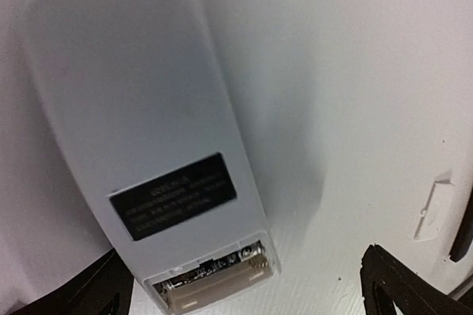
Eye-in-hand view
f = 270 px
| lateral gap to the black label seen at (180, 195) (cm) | left 1.9 |
